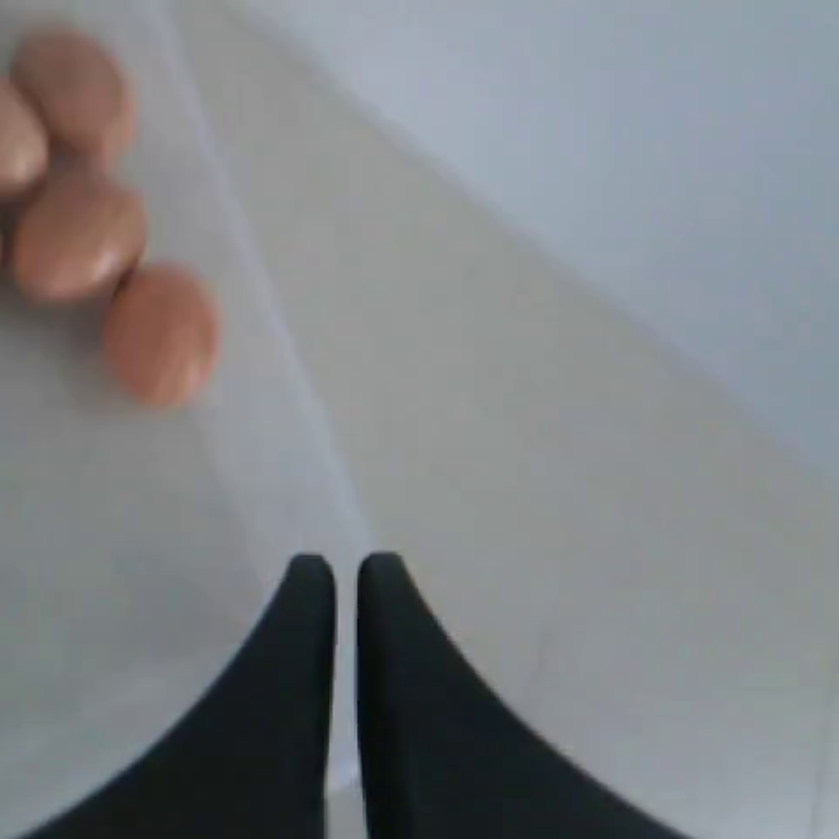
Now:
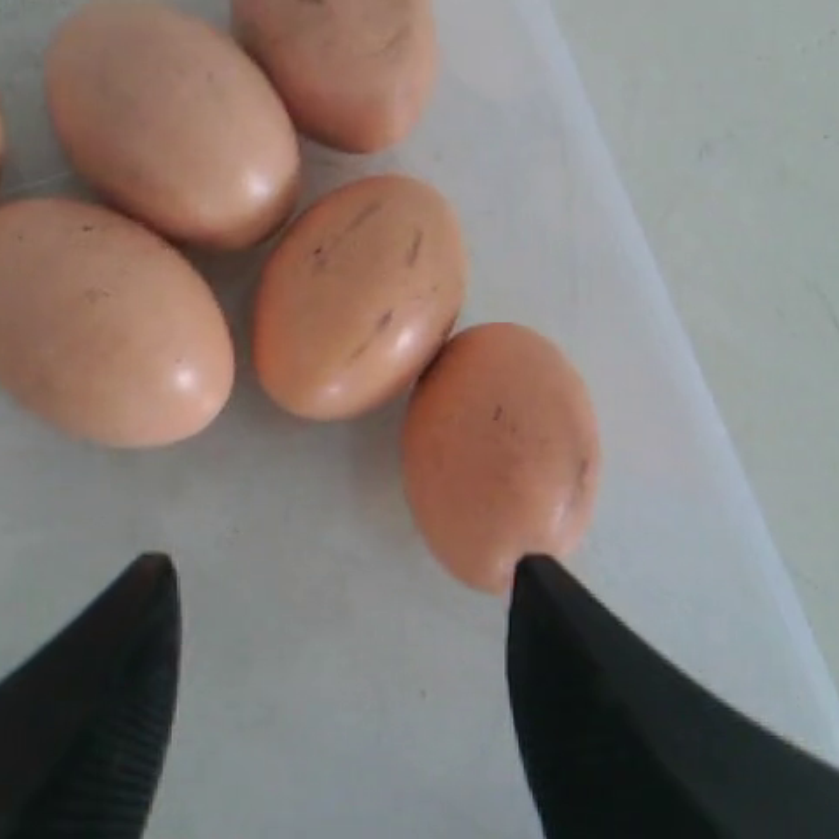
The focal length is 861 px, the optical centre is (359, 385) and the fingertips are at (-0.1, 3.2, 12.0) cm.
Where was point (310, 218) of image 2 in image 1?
[53, 190]
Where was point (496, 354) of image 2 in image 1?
[161, 275]
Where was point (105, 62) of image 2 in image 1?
out of view
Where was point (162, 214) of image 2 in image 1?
out of view
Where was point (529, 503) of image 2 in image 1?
[177, 351]
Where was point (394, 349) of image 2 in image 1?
[100, 263]
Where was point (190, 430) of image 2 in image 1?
out of view
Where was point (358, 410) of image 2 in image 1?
[76, 295]
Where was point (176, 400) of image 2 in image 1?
out of view
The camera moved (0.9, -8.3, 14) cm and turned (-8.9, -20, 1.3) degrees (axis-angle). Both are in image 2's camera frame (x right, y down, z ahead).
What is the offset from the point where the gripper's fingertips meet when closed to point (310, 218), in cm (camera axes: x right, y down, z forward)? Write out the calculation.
Same point in image 1: (53, 190)
Lens distortion: small
Corrected for the turn = (53, 190) rotated by (8.9, 20, -1.3) degrees = (354, 62)
Disparity in y = 62 - 218 = -156 px
Pixels from centre = 62 - 385 = -323 px
Depth = (focal length * move down - pixels from centre * move ahead) / disparity = (861 * (-8.3) - (-323) * 14) / (-156) = (-7146.3 - (-4522)) / (-156) = -2624.3 / (-156) = 16.8 cm
Right of the camera = (x - centre x) * depth / focal length = (310 - 359) * 16.8 / 861 = -1.0 cm
Down from the camera = (y - centre y) * depth / focal length = (218 - 385) * 16.8 / 861 = -3.3 cm
From the fingertips = (right, down, depth) - fingertips = (-1.0, -3.3, 16.8) - (-0.1, 3.2, 12.0) = (-0.9, -6.5, 4.8) cm
Between the fingers? no
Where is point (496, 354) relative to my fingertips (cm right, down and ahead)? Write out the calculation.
Same point in image 1: (161, 275)
Lens distortion: small
Corrected for the turn = (161, 275) rotated by (8.9, 20, -1.3) degrees = (461, 139)
Disparity in y = 139 - 354 = -215 px
Pixels from centre = 139 - 385 = -246 px
Depth = (focal length * move down - pixels from centre * move ahead) / disparity = (861 * (-8.3) - (-246) * 14) / (-215) = (-7146.3 - (-3444)) / (-215) = -3702.3 / (-215) = 17.2 cm
Right of the camera = (x - centre x) * depth / focal length = (496 - 359) * 17.2 / 861 = 2.7 cm
Down from the camera = (y - centre y) * depth / focal length = (354 - 385) * 17.2 / 861 = -0.6 cm
From the fingertips = (right, down, depth) - fingertips = (2.7, -0.6, 17.2) - (-0.1, 3.2, 12.0) = (2.8, -3.8, 5.2) cm
Between the fingers? no
